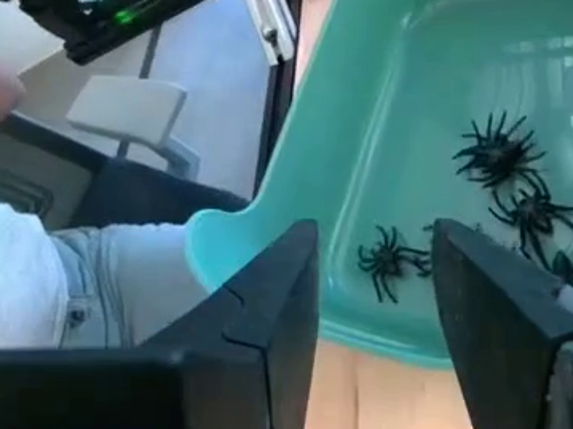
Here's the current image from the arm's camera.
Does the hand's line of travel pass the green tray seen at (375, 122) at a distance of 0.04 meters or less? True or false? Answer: true
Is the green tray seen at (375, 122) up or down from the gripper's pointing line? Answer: It's down.
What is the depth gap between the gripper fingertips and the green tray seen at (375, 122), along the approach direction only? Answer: Something like 0.160 meters.
